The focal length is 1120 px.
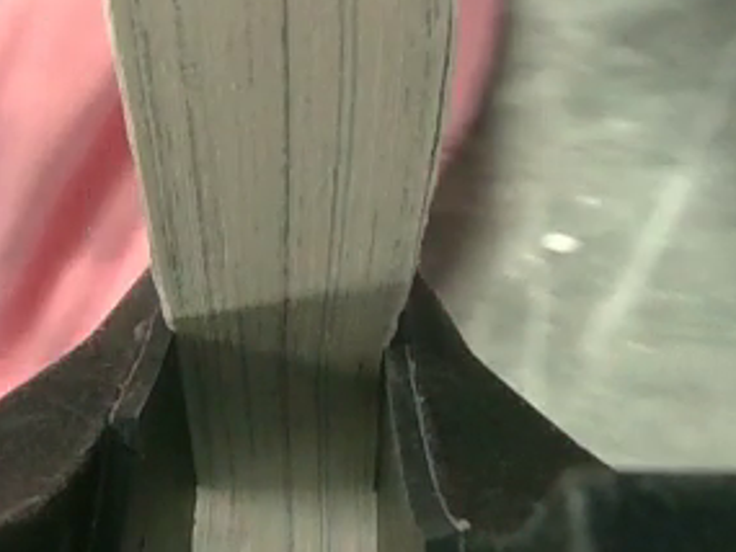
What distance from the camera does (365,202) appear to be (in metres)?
0.096

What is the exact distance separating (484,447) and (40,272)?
30.5cm

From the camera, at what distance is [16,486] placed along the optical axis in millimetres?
76

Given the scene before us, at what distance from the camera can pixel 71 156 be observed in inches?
13.51

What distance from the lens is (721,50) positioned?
0.999ft

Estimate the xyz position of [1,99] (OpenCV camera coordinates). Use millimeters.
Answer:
(-117, -57, 351)

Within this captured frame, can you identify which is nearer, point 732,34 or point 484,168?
point 732,34

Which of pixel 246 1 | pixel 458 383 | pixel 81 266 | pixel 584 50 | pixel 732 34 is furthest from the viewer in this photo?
pixel 81 266

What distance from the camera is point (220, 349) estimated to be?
0.111 m

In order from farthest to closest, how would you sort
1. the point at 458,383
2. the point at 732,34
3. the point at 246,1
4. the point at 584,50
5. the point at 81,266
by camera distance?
the point at 81,266, the point at 584,50, the point at 732,34, the point at 458,383, the point at 246,1

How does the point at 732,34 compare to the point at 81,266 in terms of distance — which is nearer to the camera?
the point at 732,34

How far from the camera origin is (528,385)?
343 mm

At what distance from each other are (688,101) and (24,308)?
0.224 metres

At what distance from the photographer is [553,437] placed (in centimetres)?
8.8

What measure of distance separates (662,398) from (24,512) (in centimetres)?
27.1

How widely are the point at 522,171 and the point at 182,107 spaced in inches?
10.43

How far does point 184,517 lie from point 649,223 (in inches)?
8.84

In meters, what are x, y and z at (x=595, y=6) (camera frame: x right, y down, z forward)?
(0.068, -0.081, 0.329)

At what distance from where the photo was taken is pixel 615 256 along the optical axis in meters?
0.324

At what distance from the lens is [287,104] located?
0.088 m

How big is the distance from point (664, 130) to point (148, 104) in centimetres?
24.9

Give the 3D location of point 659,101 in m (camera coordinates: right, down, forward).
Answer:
(0.082, -0.050, 0.315)

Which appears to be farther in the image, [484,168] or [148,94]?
[484,168]
